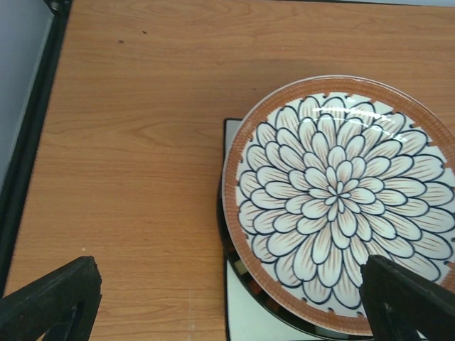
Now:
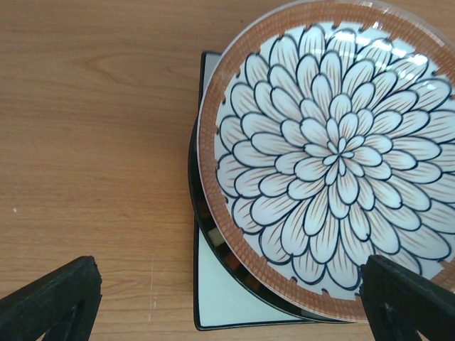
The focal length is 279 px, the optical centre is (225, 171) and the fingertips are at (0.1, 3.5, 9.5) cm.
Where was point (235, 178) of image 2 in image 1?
[253, 219]
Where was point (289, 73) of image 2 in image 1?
[292, 133]
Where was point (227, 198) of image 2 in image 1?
[248, 235]
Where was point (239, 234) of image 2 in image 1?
[257, 263]
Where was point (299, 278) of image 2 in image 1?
[309, 299]
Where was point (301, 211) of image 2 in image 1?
[308, 243]
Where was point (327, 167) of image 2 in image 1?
[328, 206]
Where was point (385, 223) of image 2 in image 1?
[383, 251]
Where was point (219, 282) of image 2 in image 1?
[246, 307]
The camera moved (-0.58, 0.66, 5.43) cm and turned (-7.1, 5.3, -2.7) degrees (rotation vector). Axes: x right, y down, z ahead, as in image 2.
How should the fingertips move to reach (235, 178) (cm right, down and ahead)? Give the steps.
In image 1: (253, 219)
Lens distortion: small, but the point shifts too little to triangulate reliably
Estimated depth ≈ 17.7 cm
Right of the camera = (x − centre x) × depth / focal length = (235 − 225) × 17.7 / 279 = 0.6 cm
Down from the camera = (y − centre y) × depth / focal length = (178 − 171) × 17.7 / 279 = 0.4 cm
From the fingertips = (right, down, depth) − fingertips = (0.6, 0.4, 17.7) − (0.1, 3.5, 9.5) = (0.5, -3.1, 8.2) cm
Between the fingers? no
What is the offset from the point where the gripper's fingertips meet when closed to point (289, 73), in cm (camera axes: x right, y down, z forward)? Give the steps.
In image 1: (292, 133)
Lens distortion: small
Corrected for the turn = (292, 133) rotated by (7.1, -5.3, 2.7) degrees = (269, 101)
Disparity in y = 101 − 73 = 28 px
Pixels from centre = 101 − 171 = -70 px
Depth = (focal length × move down − pixels from centre × move ahead) / disparity = (279 × 0.66 − (-70) × 5.43) / 28 = (184.14 − (-380.1)) / 28 = 564.24 / 28 = 20.2 cm
Right of the camera = (x − centre x) × depth / focal length = (289 − 225) × 20.2 / 279 = 4.6 cm
Down from the camera = (y − centre y) × depth / focal length = (73 − 171) × 20.2 / 279 = -7.1 cm
From the fingertips = (right, down, depth) − fingertips = (4.6, -7.1, 20.2) − (0.1, 3.5, 9.5) = (4.5, -10.6, 10.7) cm
Between the fingers? no
